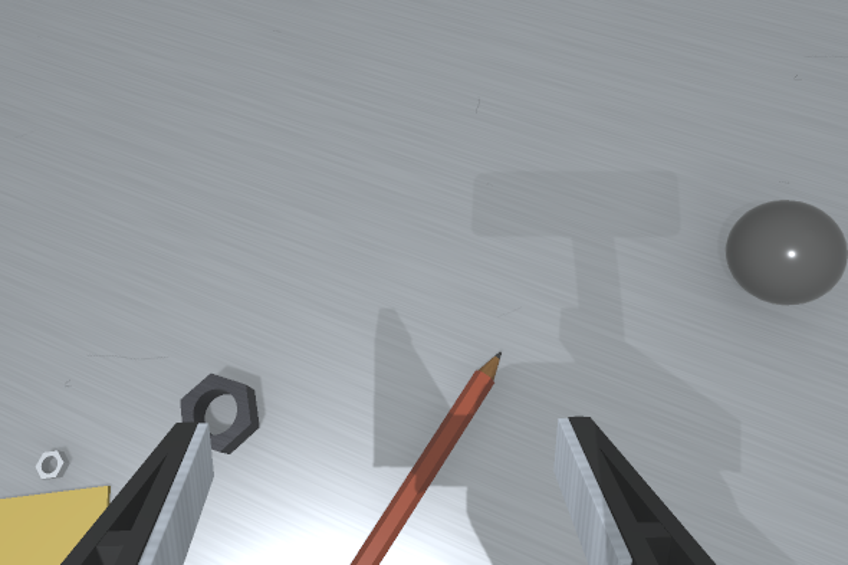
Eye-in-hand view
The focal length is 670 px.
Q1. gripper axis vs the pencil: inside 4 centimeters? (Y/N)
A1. N

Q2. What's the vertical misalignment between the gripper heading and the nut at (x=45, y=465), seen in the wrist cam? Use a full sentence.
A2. From the hand camera's perspective, the nut at (x=45, y=465) is offset from the gripper centerline by 9.4 centimeters down.

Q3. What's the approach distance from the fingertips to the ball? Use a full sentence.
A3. Along the tool axis, the ball sits beyond the tool tip by 11.5 centimeters.

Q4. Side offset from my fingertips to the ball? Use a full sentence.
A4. The left/right gap between the gripper fingers and the ball measures 14.3 centimeters right.

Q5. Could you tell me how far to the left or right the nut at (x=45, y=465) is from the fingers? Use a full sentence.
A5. The horizontal offset in the image from the tool tip to the nut at (x=45, y=465) is 13.1 centimeters left.

